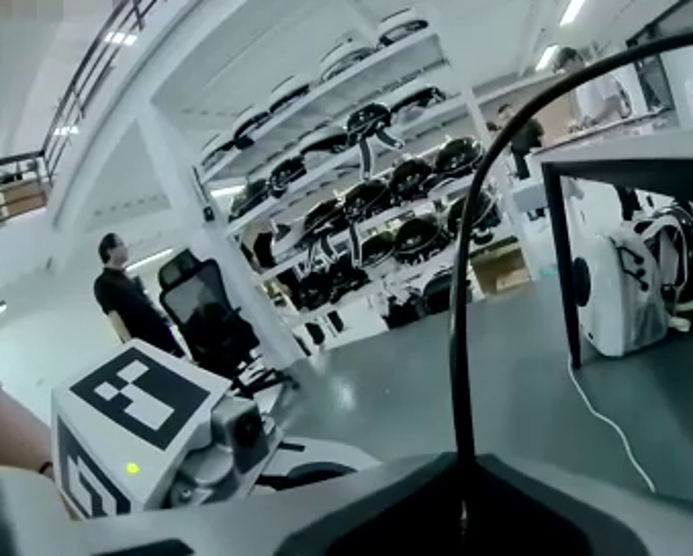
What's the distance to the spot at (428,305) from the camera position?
213.6 cm from the camera.
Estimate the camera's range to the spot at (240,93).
It's about 328.8 cm away.
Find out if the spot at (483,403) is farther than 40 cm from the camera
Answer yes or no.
yes
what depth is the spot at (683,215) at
Maybe 57.3 cm.
